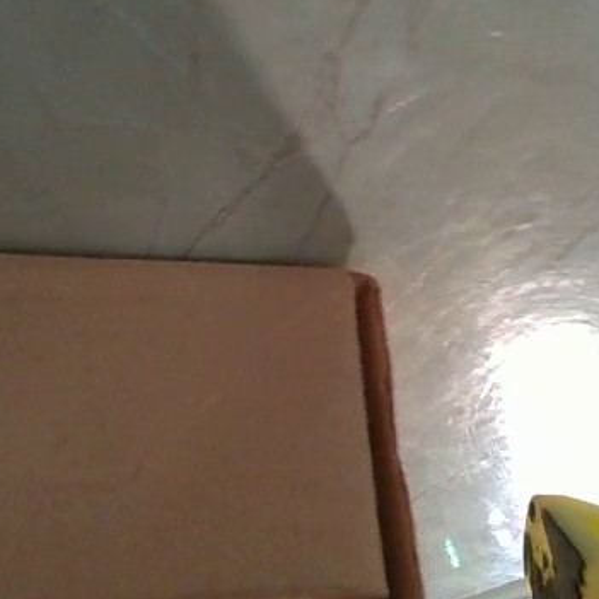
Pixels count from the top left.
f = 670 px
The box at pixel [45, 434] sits 0.046m from the gripper's fingertips.
